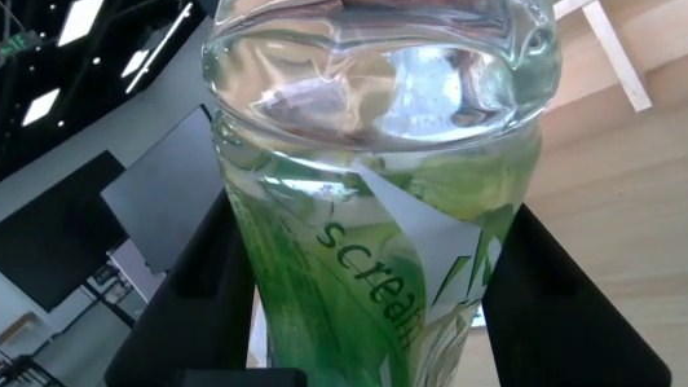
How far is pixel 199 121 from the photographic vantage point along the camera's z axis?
38.30 inches

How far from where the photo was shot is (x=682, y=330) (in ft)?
1.016

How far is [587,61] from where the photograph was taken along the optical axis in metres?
0.607

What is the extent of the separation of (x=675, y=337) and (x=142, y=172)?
1163 mm

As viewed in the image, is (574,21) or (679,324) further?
(574,21)

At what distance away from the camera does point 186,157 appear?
1041 millimetres

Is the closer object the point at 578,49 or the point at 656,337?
the point at 656,337

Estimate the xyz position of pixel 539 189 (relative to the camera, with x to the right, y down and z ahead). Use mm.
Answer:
(246, -5, 541)

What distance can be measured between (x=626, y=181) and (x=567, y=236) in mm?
86

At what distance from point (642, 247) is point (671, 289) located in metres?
0.052

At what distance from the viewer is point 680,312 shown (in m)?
0.319

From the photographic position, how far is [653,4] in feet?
1.702

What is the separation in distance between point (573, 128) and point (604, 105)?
50mm

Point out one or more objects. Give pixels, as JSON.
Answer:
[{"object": "bottle", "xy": [373, 212]}]

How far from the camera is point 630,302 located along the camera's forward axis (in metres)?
0.350

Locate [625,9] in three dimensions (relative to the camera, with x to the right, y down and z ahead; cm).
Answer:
(34.9, -22.8, 53.3)

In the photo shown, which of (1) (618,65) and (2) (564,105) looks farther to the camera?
(2) (564,105)

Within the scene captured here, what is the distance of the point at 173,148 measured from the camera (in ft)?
3.472
